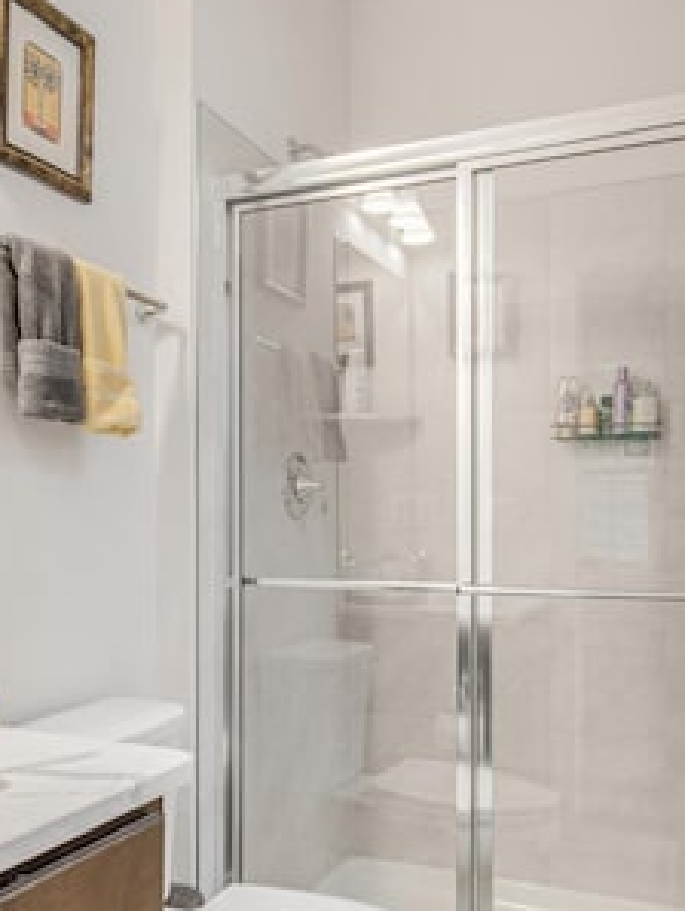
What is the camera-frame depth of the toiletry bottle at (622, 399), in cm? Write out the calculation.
Edges: (624, 365), (619, 434)
Real span parallel to the image plane ≈ 15.7 cm
Span in the image = √((624 − 619)² + (434 − 365)²) = 69 px
Focal length ≈ 940 px
Distance = focal length × real span ÷ span in the image = 940 × 15.7 ÷ 69 = 213.9 cm
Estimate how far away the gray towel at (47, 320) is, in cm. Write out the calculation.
Edges: (39, 242), (46, 420)
Real span parallel to the image plane ≈ 29.6 cm
Span in the image = √((46 − 39)² + (420 − 242)²) = 178 px
Distance = focal length × real span ÷ span in the image = 940 × 29.6 ÷ 178 = 156.3 cm
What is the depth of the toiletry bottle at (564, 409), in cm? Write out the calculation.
Edges: (569, 377), (562, 440)
Real span parallel to the image plane ≈ 14.3 cm
Span in the image = √((569 − 562)² + (440 − 377)²) = 63 px
Distance = focal length × real span ÷ span in the image = 940 × 14.3 ÷ 63 = 213.4 cm
